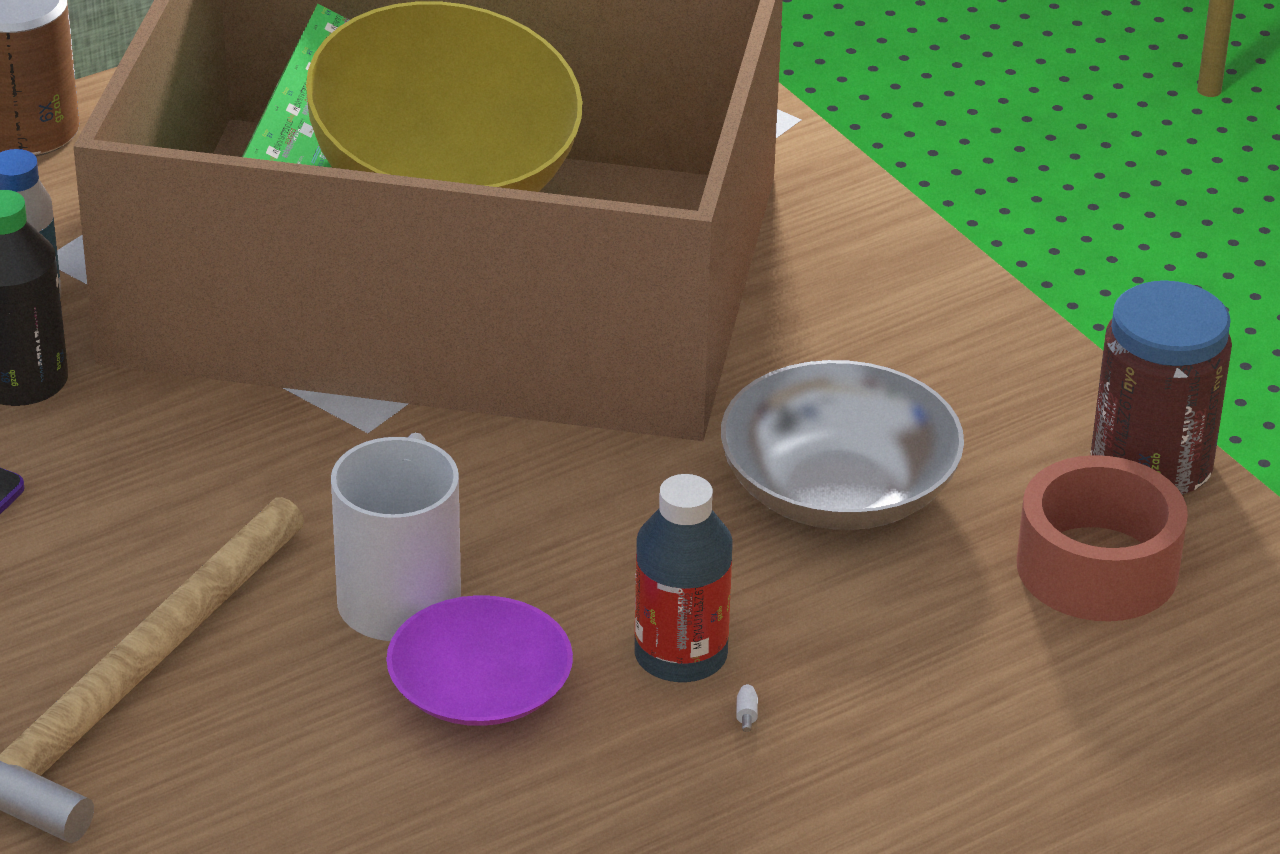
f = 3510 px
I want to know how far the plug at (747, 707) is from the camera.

2.01 metres.

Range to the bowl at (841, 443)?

2.22 metres.

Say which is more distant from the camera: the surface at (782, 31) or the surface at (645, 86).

The surface at (782, 31).

